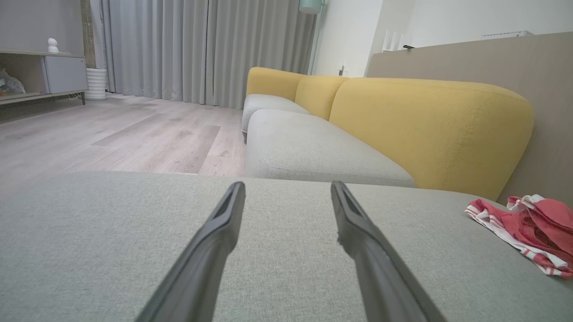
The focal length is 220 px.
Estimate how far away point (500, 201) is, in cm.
78.1
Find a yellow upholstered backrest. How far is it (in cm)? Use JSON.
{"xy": [450, 128], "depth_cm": 69.9}
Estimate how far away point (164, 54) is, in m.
3.077
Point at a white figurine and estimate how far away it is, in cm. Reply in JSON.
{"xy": [52, 44], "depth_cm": 192.6}
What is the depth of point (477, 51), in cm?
91.5
